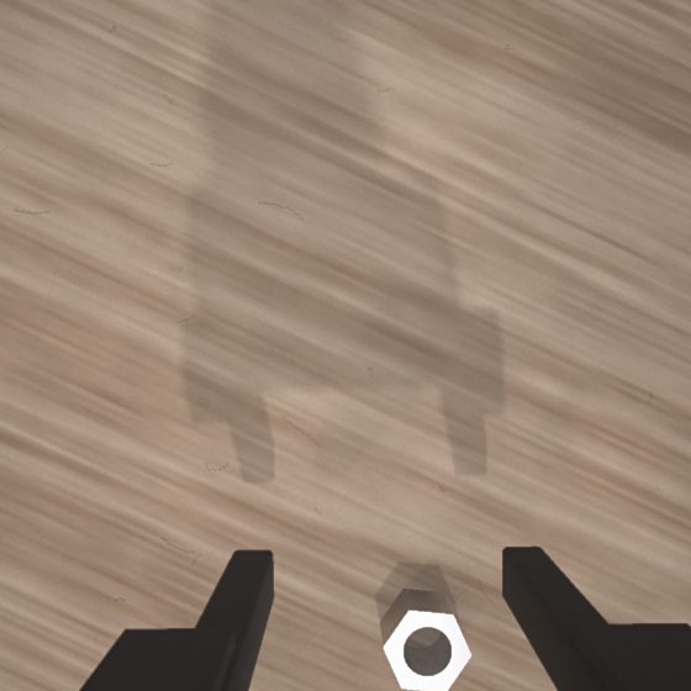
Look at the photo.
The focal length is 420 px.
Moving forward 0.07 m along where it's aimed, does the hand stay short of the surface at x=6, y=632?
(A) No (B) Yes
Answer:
A
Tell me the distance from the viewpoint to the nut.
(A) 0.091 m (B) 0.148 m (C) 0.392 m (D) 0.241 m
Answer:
B
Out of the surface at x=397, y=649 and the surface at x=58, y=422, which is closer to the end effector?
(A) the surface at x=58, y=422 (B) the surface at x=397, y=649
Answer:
B
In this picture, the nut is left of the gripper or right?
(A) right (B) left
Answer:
A
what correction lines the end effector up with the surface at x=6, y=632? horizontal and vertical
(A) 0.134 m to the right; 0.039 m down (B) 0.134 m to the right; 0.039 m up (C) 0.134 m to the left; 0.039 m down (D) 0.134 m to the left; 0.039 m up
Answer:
C
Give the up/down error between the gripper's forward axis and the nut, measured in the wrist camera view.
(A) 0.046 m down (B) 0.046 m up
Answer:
A
